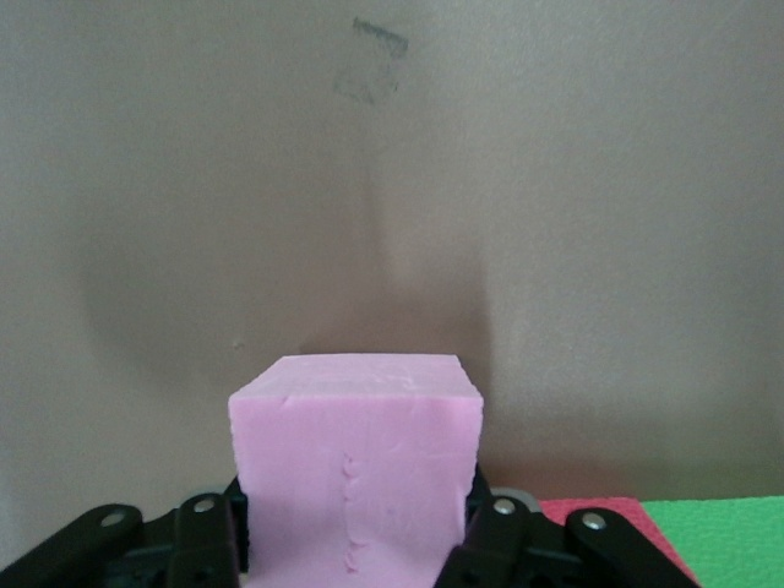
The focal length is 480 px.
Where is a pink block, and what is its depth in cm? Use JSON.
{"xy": [355, 446], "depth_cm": 11.7}
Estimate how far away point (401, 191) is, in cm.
16.5
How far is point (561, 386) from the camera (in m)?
0.172
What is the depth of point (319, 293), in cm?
17.2
